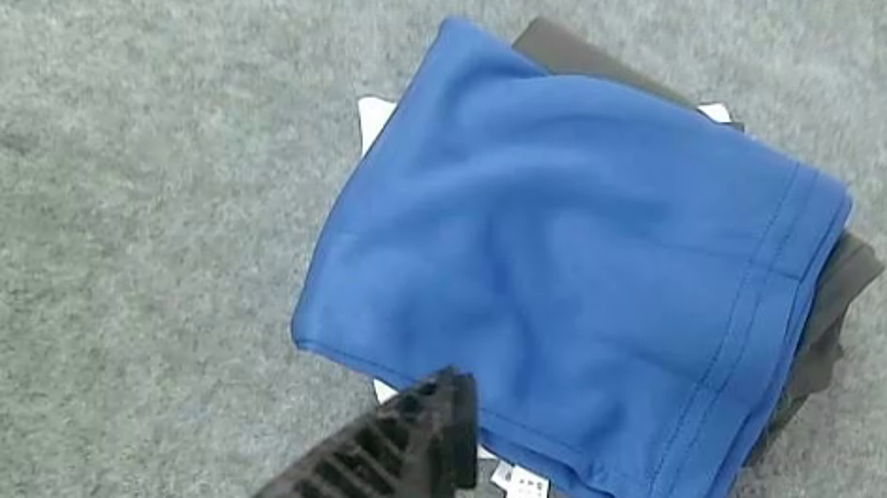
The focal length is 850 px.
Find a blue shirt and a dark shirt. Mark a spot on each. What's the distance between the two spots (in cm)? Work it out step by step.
Blue shirt: at (579, 271), depth ≈ 28.5 cm
Dark shirt: at (846, 284), depth ≈ 30.9 cm
Difference in the image plane ≈ 9.8 cm
Depth difference = 30.9 - 28.5 = 2.4 cm
Total distance = √(difference in the image plane² + depth difference²) = √(9.8² + 2.4²) = 10.1 cm
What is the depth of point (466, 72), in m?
0.302
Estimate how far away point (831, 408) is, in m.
0.381
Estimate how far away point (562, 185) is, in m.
0.288
